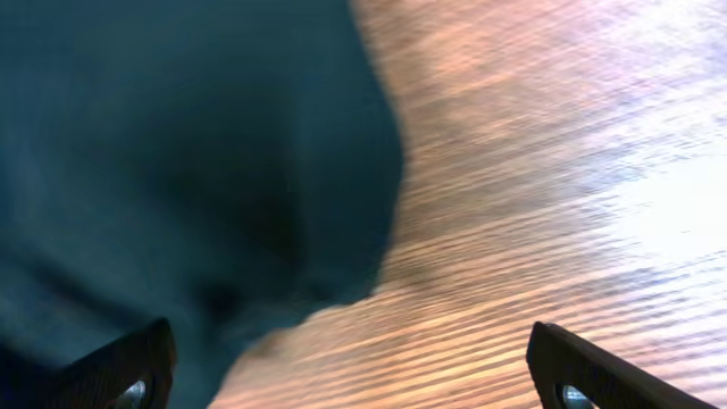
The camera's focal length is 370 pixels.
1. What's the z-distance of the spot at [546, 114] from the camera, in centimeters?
11.6 cm
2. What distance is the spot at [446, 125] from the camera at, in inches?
4.8 in
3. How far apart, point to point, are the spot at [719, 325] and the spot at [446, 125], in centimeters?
12.4 cm
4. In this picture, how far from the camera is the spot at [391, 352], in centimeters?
15.5 cm
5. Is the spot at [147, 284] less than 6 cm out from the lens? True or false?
false
